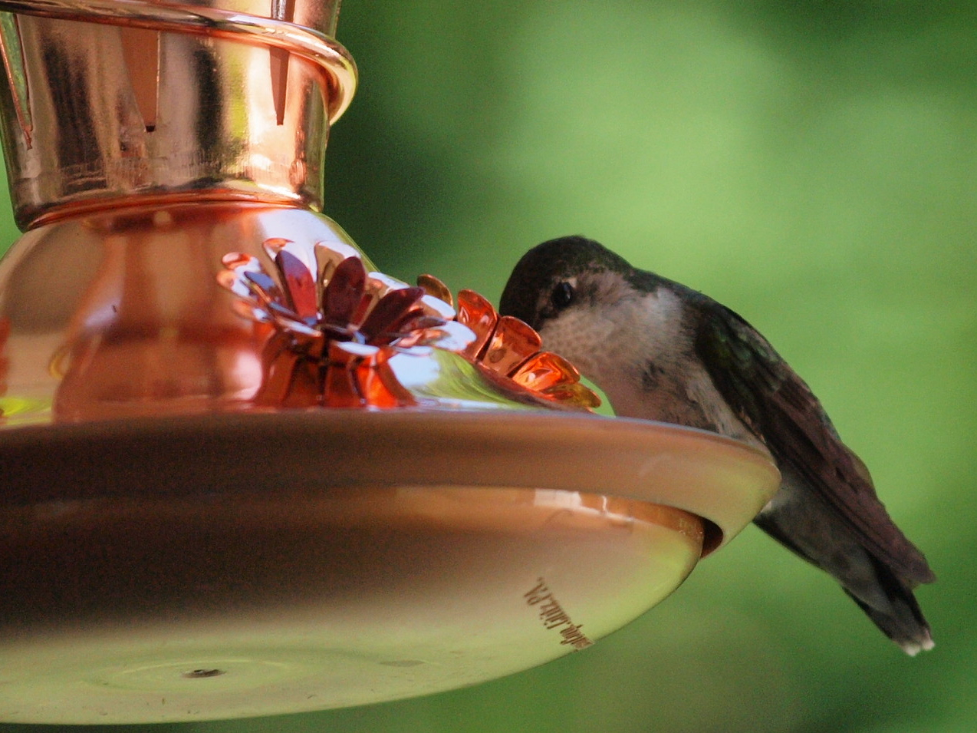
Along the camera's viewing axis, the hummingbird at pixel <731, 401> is 25.7 centimetres out.
